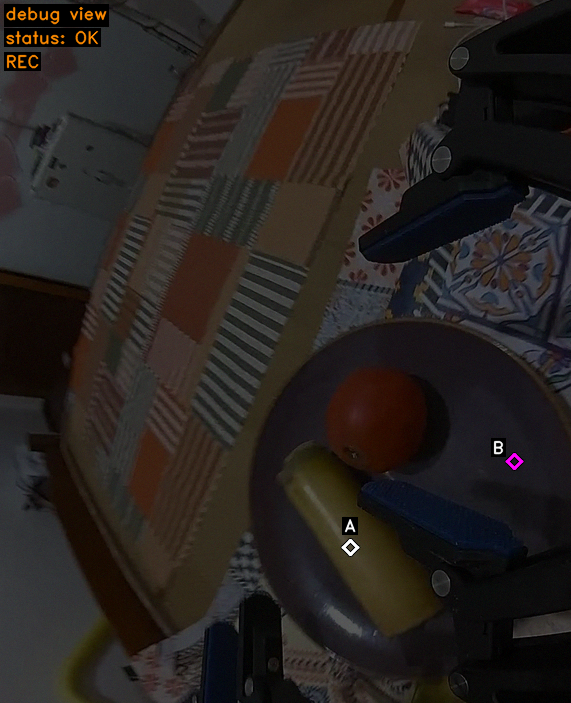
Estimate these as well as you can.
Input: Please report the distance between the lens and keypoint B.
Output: approximately 14.4 cm
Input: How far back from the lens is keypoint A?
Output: approximately 16.2 cm
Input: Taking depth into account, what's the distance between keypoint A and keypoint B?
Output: approximately 8.7 cm
